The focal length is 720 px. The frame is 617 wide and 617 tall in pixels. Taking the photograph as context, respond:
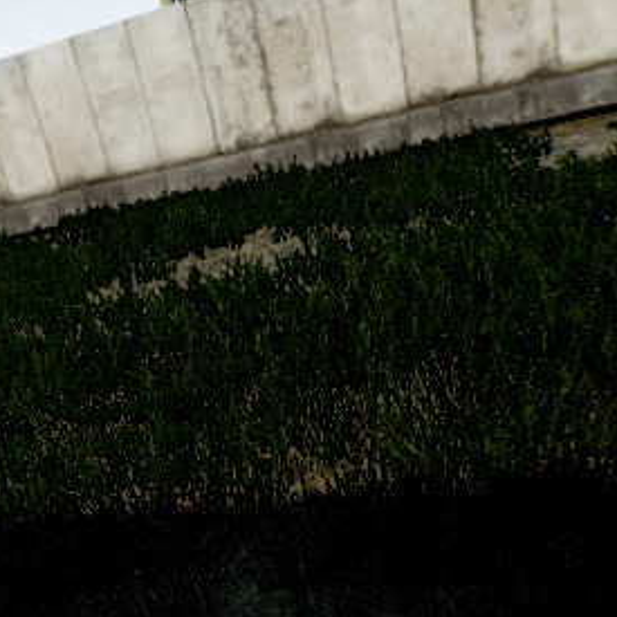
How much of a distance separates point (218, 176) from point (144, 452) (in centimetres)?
1044

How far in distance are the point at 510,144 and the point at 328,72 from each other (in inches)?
143

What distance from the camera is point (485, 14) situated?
13618 mm

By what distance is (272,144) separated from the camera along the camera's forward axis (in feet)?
47.7

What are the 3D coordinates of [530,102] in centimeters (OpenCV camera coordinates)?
(378, -365, 1408)

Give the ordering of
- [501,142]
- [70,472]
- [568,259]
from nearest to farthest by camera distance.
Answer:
[70,472] < [568,259] < [501,142]

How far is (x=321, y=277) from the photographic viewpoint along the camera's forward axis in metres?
8.10

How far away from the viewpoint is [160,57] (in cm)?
1405

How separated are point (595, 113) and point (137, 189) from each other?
866cm

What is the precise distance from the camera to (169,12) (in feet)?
45.1

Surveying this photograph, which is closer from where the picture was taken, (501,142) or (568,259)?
(568,259)

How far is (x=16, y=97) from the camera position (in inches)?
568

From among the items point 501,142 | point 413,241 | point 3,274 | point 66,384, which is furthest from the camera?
point 501,142

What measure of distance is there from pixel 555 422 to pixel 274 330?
9.00 ft

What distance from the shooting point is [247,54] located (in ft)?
45.9

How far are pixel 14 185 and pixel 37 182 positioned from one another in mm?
554

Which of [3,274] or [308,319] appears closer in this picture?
[308,319]

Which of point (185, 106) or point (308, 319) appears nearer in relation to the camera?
point (308, 319)

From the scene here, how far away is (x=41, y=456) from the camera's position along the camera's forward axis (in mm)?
5363

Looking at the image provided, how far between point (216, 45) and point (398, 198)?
606 cm

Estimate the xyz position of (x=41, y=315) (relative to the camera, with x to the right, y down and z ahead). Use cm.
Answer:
(-341, 8, 874)

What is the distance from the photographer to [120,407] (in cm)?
608

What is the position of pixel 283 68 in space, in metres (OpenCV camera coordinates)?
(-0.55, -4.55, 14.05)
